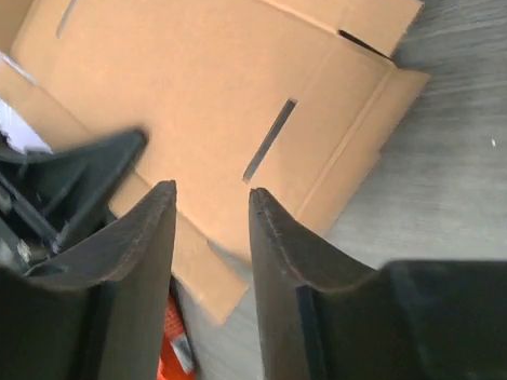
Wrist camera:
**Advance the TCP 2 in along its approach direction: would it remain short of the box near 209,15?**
yes

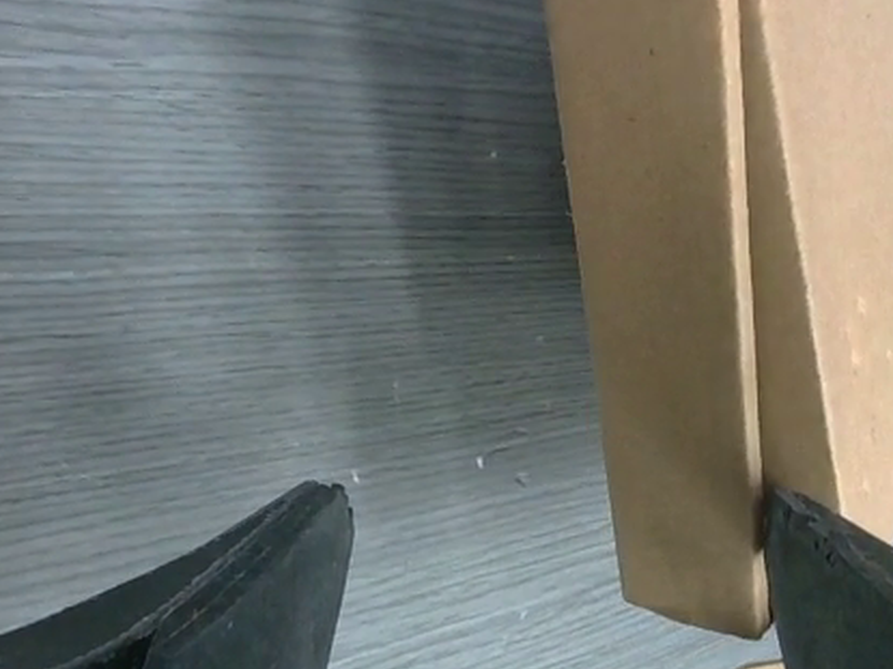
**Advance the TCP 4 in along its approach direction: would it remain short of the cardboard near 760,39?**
no

